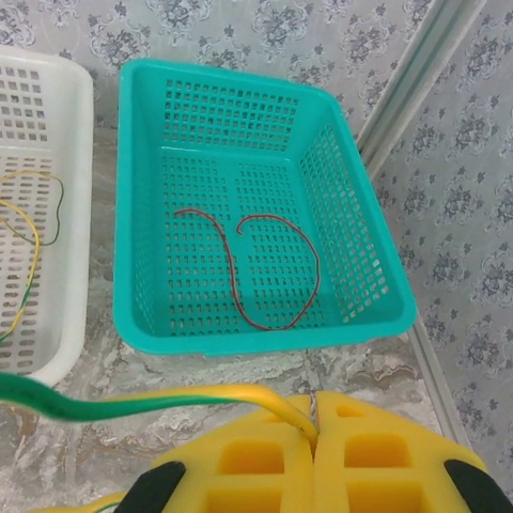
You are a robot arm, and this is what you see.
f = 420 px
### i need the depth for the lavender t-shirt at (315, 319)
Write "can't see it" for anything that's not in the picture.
can't see it

